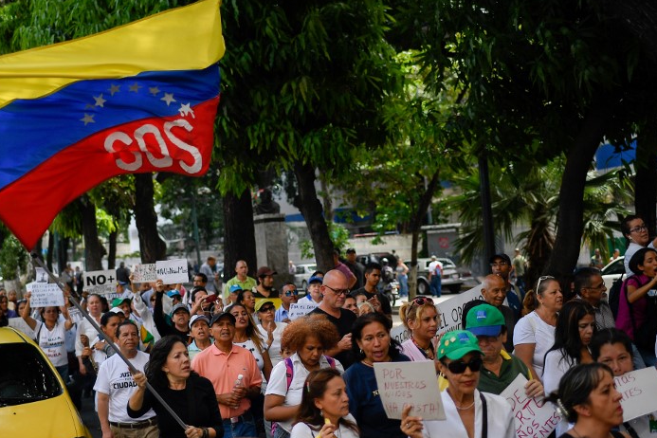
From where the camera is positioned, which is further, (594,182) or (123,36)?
(594,182)

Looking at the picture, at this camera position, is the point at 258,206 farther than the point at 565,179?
Yes

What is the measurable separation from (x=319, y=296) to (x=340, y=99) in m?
2.79

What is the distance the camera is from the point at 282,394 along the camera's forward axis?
5908mm

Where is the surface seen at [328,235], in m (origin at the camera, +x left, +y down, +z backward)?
(0.00, 0.24, -13.67)

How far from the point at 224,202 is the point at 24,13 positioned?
17.3 feet

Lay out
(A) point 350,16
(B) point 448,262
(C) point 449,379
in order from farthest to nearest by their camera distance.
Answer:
(B) point 448,262, (A) point 350,16, (C) point 449,379

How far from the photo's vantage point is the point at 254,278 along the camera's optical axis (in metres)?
16.4

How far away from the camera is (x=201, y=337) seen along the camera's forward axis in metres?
8.63

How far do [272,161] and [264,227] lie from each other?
7.49 metres

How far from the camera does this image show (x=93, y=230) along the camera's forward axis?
24.6 m

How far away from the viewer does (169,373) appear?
6048 mm

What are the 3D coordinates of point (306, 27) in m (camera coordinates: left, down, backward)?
(0.28, -2.40, -11.87)

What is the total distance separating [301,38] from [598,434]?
8.49 m

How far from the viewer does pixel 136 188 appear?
1972 centimetres

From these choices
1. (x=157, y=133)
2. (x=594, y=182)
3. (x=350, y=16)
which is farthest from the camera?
(x=594, y=182)

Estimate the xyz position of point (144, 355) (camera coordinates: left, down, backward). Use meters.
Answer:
(1.59, 1.18, -8.03)

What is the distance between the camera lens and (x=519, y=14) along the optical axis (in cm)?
921

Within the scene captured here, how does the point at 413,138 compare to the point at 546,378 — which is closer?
the point at 546,378

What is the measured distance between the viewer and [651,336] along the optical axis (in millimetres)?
8126

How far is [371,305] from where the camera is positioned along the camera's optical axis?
358 inches

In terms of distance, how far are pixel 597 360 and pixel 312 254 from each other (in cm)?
3876

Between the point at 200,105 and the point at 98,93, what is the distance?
75 centimetres
